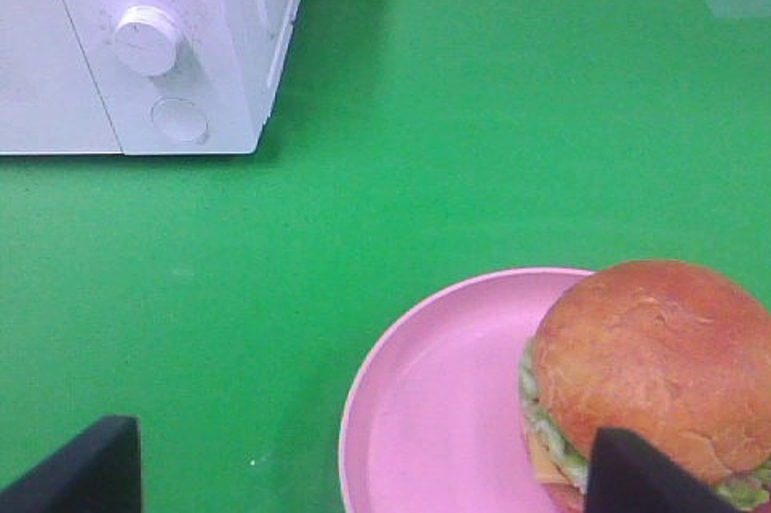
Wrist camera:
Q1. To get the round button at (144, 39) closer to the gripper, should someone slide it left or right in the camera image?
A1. Right.

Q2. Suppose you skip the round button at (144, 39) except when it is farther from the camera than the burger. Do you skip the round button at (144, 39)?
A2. No.

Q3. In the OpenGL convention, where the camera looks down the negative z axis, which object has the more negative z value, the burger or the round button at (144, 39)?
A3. The round button.

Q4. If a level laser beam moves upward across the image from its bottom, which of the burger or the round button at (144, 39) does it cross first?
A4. The burger.

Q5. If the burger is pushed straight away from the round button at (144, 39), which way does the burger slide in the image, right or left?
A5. Right.

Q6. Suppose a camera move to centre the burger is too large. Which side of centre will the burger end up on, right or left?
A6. Left.

